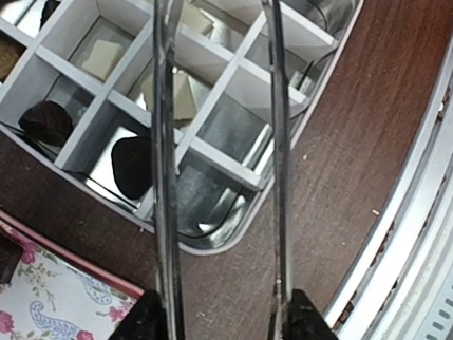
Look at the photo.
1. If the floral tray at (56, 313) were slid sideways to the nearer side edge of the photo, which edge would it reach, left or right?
left
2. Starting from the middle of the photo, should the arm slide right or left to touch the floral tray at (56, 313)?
left
